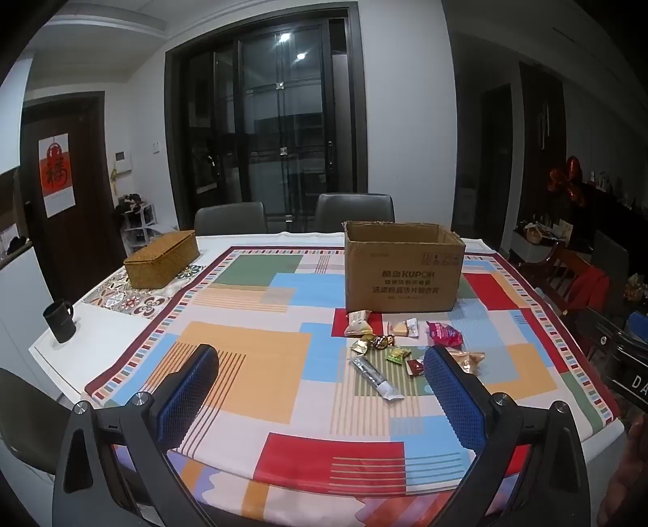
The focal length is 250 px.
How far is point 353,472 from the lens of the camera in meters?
0.221

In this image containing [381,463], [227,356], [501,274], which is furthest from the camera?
[501,274]

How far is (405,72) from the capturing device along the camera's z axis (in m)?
1.092

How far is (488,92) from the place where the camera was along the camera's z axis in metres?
2.071

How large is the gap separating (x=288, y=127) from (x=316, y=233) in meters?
1.046

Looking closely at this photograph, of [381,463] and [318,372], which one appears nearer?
[381,463]

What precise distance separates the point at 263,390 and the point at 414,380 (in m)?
0.229

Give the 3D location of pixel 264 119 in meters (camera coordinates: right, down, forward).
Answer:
(-0.401, -1.105, 1.487)

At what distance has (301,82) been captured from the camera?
131.8cm

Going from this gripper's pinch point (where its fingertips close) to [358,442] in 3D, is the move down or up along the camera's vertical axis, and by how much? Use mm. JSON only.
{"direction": "down", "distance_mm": 173}

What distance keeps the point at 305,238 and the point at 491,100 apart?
11.022 feet

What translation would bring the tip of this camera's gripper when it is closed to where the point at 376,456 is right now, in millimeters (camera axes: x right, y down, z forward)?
(67, 182, 106)

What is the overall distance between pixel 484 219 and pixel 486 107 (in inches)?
64.89

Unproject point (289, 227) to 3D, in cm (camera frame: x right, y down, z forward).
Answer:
(-24.1, -37.1, 187.3)

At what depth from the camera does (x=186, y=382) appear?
7.6 centimetres

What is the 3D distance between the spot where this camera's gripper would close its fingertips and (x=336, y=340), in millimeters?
313

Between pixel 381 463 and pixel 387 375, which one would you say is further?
pixel 387 375

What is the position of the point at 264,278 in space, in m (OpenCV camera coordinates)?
(-0.151, 0.007, 0.647)

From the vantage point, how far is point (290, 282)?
621 millimetres

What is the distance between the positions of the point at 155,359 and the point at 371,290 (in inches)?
17.41

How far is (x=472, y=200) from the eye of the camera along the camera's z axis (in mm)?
3115

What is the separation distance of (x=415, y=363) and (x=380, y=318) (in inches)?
5.76

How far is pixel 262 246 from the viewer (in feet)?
2.826

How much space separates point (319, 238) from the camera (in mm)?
900

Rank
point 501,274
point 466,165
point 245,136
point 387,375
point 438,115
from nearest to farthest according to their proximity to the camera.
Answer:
1. point 387,375
2. point 501,274
3. point 438,115
4. point 245,136
5. point 466,165

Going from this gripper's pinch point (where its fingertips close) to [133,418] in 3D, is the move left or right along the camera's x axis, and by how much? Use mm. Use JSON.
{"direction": "left", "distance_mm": 60}

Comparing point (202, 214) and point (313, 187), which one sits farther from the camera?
point (313, 187)
